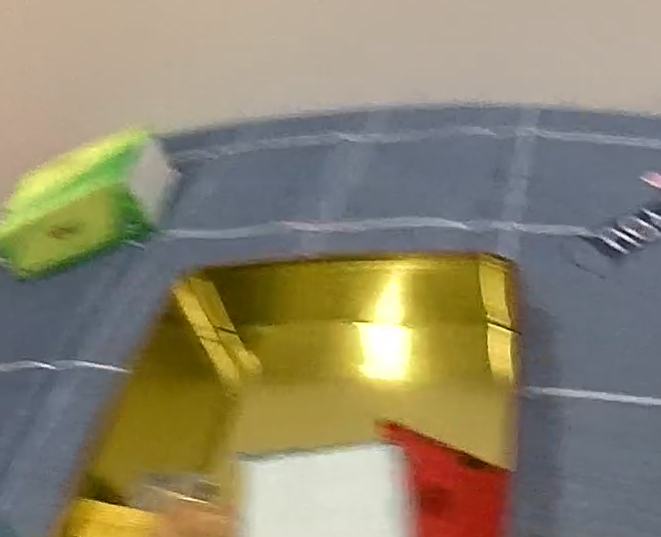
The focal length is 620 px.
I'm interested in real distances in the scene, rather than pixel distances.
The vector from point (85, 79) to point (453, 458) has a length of 58.0cm.
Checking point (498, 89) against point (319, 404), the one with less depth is point (319, 404).
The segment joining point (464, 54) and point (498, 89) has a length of 4.1cm.
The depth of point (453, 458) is 21.9cm.
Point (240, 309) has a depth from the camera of 33.6cm.
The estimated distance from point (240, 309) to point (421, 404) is 11.7cm.
